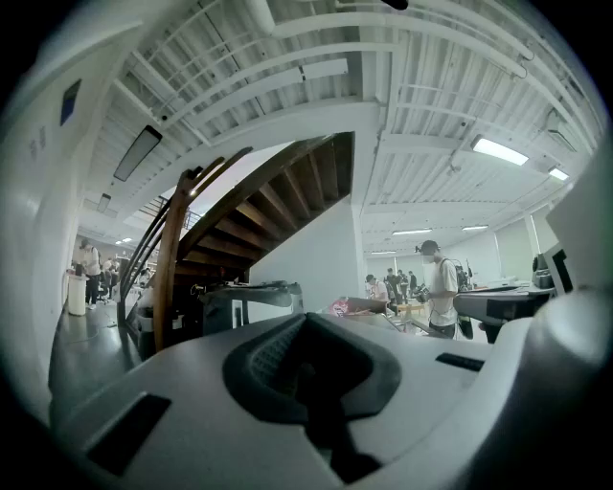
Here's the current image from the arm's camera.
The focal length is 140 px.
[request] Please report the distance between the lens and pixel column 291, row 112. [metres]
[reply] 1.02 meters
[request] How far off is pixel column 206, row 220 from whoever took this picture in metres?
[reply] 1.29 meters
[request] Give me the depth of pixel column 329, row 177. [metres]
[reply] 1.86 meters
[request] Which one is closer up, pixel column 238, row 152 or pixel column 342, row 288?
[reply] Pixel column 238, row 152
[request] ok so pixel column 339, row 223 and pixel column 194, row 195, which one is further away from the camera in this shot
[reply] Pixel column 339, row 223
